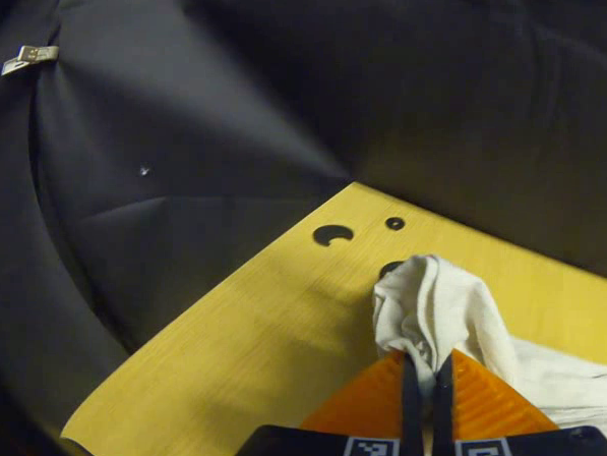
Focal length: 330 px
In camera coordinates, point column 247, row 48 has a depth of 26.2 cm.
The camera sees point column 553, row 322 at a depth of 19.1 cm.
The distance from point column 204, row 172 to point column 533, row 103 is 31.8 cm.
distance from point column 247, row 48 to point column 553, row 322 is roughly 38.1 cm
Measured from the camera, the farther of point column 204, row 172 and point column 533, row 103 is point column 204, row 172.
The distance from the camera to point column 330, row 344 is 20.4 cm.
